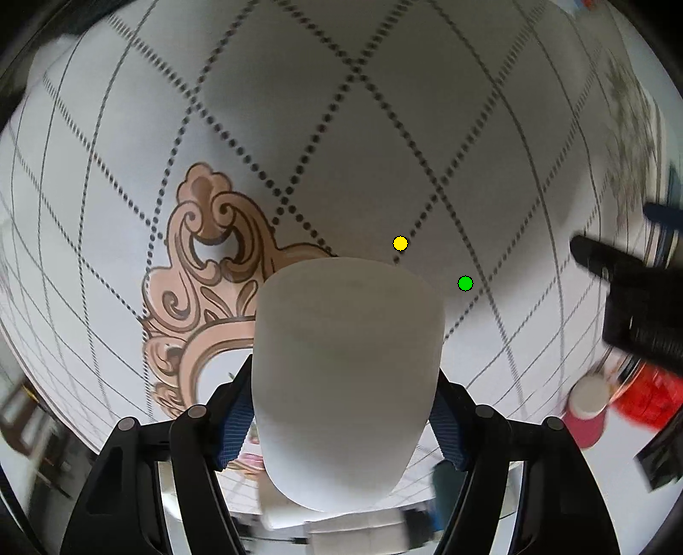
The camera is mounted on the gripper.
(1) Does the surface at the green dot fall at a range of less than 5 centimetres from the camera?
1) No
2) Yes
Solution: 1
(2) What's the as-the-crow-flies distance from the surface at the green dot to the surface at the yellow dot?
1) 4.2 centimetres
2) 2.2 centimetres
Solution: 1
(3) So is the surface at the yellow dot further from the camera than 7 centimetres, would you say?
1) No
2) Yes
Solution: 2
